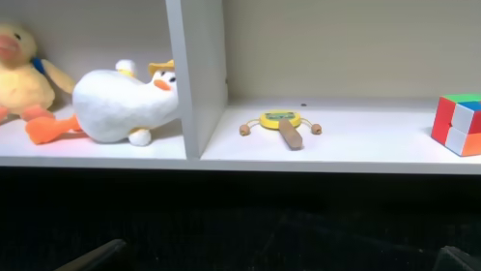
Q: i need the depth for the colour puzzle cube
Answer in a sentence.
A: I'd estimate 29.6 cm.
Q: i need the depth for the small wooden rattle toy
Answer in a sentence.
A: I'd estimate 37.8 cm.
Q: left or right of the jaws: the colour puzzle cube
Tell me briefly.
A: The colour puzzle cube? right.
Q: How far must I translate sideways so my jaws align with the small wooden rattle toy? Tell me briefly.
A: Looks like 0.8 cm left.
